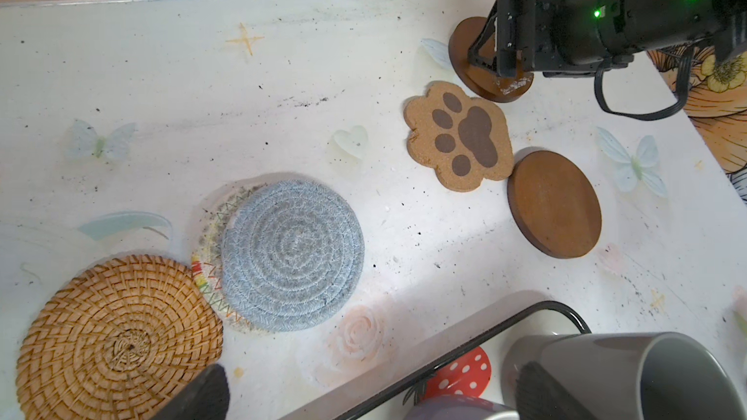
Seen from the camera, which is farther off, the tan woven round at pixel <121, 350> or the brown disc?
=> The brown disc.
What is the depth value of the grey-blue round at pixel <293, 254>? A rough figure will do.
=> Approximately 10 inches.
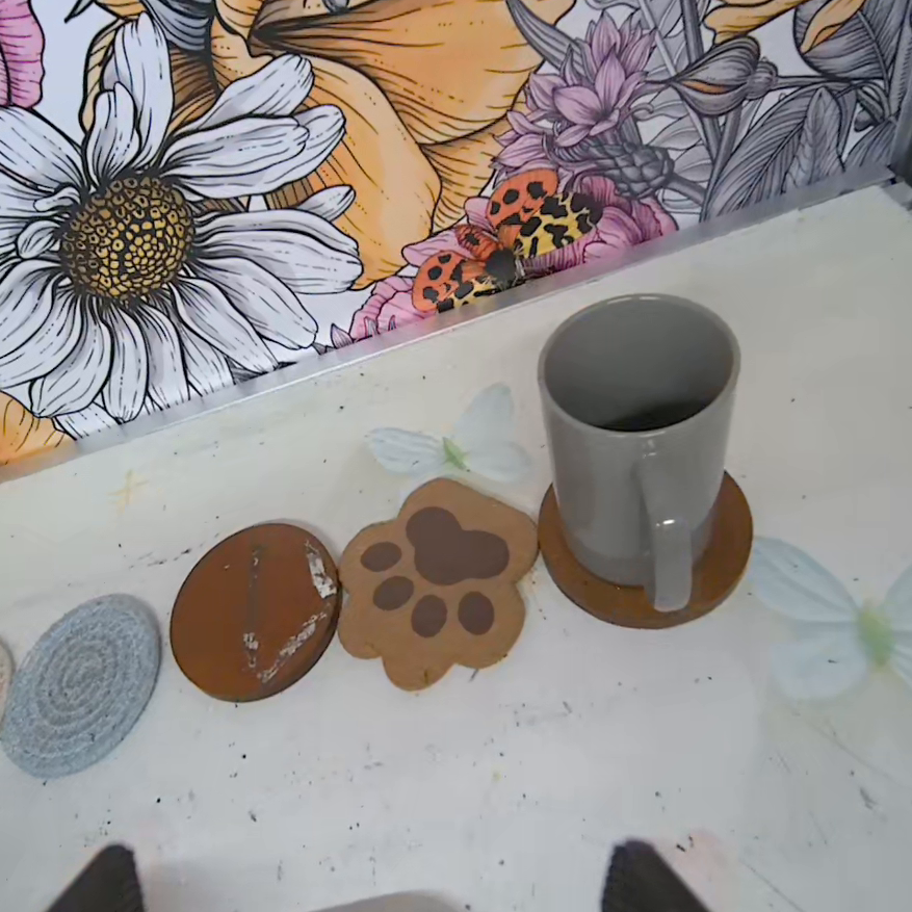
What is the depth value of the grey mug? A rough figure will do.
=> Approximately 11 inches.
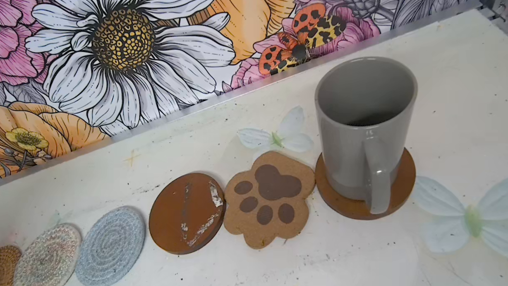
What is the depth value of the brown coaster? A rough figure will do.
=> Approximately 12 inches.
